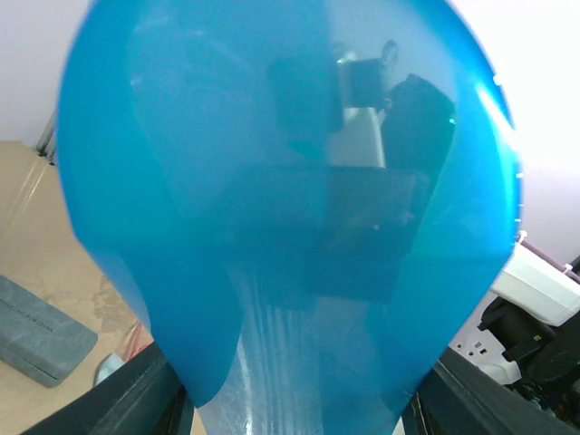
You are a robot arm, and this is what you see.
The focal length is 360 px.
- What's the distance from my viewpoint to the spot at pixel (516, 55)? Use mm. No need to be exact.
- Approx. 582 millimeters
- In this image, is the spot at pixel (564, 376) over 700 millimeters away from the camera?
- No
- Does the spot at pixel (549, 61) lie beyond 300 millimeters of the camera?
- Yes
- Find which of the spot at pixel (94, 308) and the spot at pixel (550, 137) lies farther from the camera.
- The spot at pixel (550, 137)
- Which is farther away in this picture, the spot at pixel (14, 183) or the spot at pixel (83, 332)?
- The spot at pixel (14, 183)
